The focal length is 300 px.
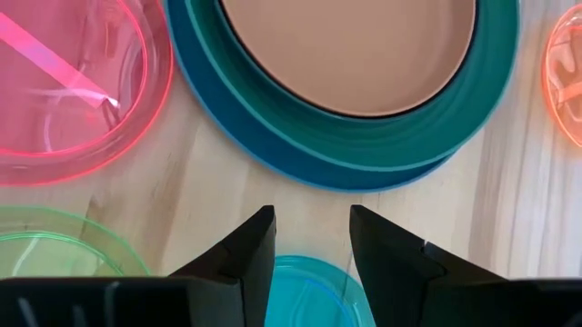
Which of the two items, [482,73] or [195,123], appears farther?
[482,73]

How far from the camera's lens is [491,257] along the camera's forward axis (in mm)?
264

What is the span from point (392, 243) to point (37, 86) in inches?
8.46

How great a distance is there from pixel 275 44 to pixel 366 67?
0.229 feet

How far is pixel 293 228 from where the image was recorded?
214mm

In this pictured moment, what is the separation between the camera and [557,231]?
11.38 inches

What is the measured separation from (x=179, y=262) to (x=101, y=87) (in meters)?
0.123

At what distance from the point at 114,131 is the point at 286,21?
5.43 inches

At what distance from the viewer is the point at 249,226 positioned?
3.31 inches

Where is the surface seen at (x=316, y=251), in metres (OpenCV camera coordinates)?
(0.020, 0.064, 0.218)

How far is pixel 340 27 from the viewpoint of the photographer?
8.67 inches

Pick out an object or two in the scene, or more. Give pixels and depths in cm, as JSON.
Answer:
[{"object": "cyan plate", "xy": [305, 291], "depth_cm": 21.4}]

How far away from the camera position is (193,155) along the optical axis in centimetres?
19.8

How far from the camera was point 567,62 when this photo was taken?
0.990 feet

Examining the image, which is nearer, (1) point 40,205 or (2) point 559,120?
(1) point 40,205

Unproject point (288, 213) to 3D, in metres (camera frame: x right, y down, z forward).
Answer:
(0.000, 0.035, 0.214)

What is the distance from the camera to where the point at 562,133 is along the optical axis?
0.297 m

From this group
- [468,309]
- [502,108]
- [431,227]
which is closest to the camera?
[468,309]
